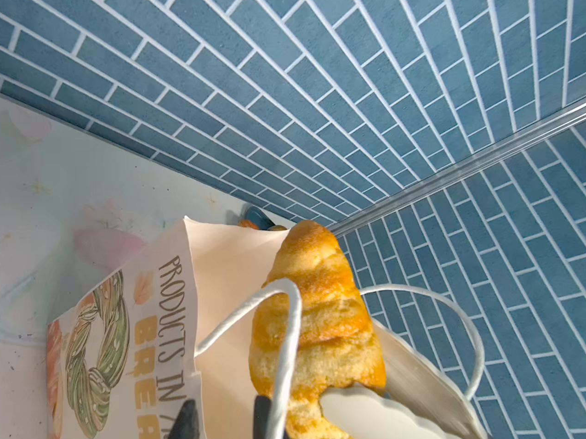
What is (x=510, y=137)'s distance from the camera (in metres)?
0.852

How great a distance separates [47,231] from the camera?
33.1 centimetres

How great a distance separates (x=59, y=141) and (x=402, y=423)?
500 mm

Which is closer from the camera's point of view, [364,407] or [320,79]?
[364,407]

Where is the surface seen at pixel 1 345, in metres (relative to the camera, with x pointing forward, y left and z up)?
(0.253, 0.293, -0.119)

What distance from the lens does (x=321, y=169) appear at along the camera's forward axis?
2.491 feet

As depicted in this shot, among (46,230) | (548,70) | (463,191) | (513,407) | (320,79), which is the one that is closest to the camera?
(46,230)

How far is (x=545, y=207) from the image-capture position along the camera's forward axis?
81.1 centimetres

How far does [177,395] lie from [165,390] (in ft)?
0.034

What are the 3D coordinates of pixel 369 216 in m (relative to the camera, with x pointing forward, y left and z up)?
(0.992, -0.214, 0.003)

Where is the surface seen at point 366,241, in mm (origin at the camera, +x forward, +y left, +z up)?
(1007, -210, -68)

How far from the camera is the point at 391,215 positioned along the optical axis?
985 millimetres

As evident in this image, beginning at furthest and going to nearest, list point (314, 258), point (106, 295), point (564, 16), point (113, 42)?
1. point (564, 16)
2. point (113, 42)
3. point (106, 295)
4. point (314, 258)

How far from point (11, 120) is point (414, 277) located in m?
0.936

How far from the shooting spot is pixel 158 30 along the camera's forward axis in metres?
0.384

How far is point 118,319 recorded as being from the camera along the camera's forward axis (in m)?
0.187

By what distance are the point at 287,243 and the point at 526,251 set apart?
2.686 ft

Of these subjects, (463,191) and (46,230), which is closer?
(46,230)

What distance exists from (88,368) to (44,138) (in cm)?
34.0

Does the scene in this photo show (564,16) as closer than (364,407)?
No

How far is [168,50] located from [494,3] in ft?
1.531

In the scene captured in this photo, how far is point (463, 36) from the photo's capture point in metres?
0.558

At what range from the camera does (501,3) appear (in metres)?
0.526
